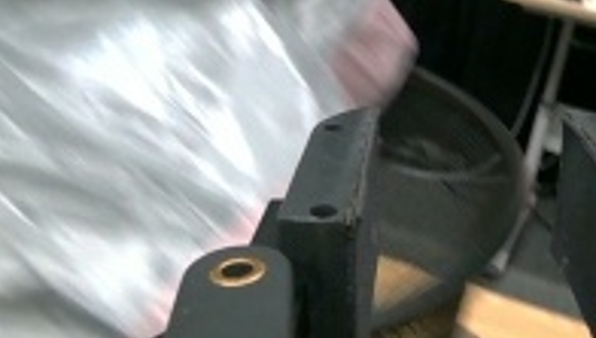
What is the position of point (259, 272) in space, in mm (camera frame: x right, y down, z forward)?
(-3, 10, 69)

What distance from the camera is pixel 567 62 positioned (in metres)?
1.73

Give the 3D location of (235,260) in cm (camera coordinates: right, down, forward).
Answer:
(-0.6, 0.9, 7.1)

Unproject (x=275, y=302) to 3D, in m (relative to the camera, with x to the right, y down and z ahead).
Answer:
(-0.002, 0.012, 0.064)

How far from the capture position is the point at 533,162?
71.52 inches

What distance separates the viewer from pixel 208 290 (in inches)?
2.63

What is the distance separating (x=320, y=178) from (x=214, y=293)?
2.1 centimetres

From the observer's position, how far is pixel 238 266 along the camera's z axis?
0.233 ft

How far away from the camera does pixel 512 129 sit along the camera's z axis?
2024 mm

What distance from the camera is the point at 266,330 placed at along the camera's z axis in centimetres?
6.1

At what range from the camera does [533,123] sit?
77.46 inches

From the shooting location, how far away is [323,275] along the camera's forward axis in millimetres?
73

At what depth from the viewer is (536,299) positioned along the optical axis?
157.8cm
